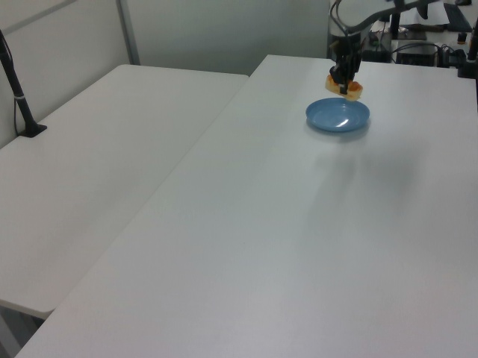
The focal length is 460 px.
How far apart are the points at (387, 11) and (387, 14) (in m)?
0.007
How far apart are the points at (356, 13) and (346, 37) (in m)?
0.194
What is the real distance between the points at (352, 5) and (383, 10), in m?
0.072
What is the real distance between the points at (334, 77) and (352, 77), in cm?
7.5
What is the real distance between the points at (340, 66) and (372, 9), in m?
0.266
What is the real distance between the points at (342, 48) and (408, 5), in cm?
27.0
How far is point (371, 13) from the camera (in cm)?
101.9
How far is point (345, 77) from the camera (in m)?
1.287
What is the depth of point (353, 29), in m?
1.069
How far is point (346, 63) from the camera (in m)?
1.262
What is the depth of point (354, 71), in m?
1.311
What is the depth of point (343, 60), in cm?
125.0
